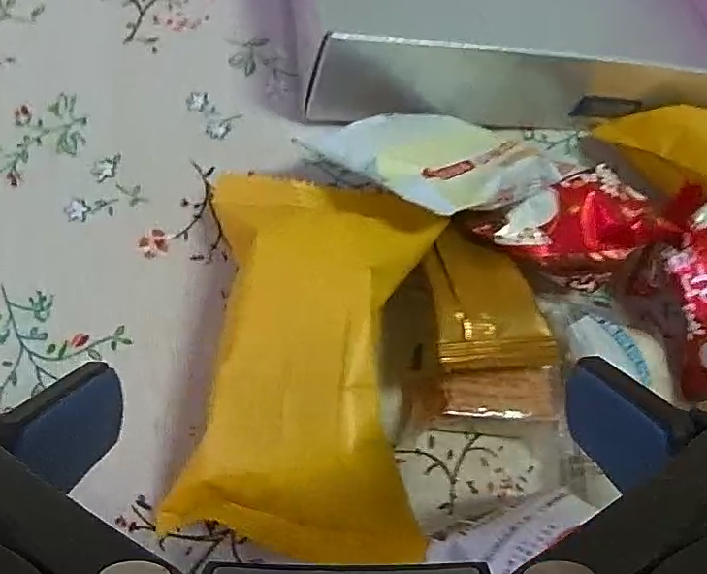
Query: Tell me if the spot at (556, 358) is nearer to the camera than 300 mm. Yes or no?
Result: Yes
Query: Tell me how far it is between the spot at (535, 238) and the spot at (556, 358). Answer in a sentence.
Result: They're about 39 mm apart.
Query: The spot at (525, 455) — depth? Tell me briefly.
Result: Roughly 230 mm.
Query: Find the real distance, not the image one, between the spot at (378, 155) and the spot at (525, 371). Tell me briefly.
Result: Around 82 mm.
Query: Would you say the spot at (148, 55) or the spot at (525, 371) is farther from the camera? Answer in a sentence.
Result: The spot at (148, 55), it's more distant.
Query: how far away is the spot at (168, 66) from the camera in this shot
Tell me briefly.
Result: Around 264 mm.
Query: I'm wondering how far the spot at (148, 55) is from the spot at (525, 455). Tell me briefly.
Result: Close to 201 mm.
